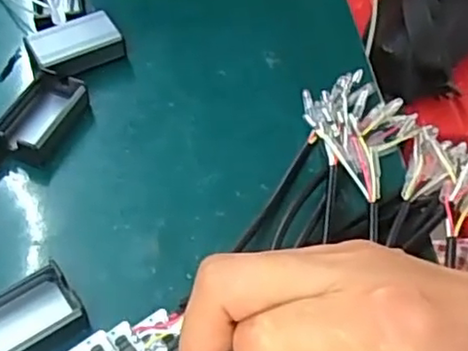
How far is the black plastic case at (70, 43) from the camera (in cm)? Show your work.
Edges: (34, 62), (120, 31)
Actual span ≈ 5.2 cm
Span in the image = √((120 - 34)² + (62 - 31)²) = 91 px
Focal length ≈ 630 px
Depth = focal length × actual span / span in the image = 630 × 5.2 / 91 = 36.0 cm
